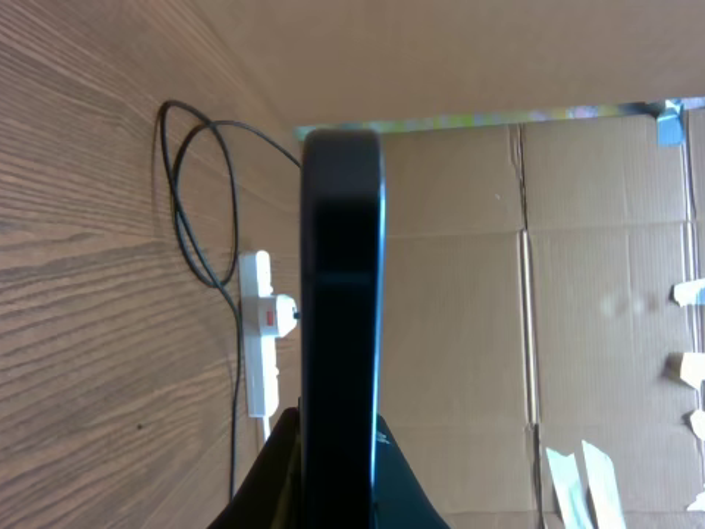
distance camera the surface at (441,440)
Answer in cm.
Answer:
The distance between the lens and the surface at (441,440) is 97.3 centimetres.
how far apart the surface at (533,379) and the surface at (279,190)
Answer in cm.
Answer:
From the surface at (533,379) to the surface at (279,190) it is 61.8 centimetres.
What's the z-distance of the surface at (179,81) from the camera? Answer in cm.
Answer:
The surface at (179,81) appears at a camera distance of 45.4 centimetres.
